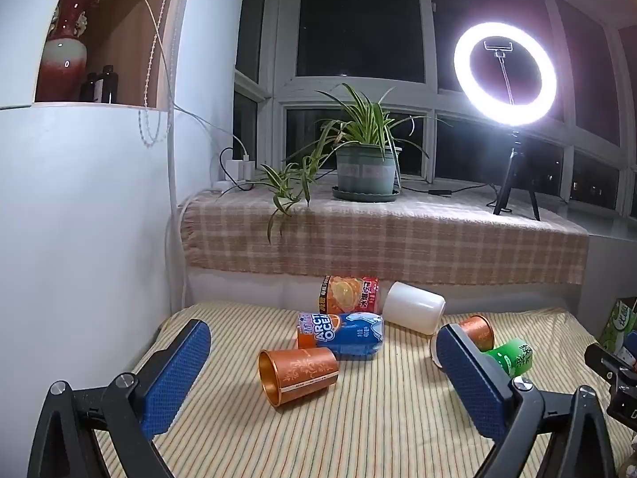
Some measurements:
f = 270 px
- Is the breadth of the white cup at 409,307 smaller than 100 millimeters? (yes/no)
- Yes
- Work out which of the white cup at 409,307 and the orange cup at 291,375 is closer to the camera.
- Pretty sure it's the orange cup.
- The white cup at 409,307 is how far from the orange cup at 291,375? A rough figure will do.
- My estimate is 0.23 meters.
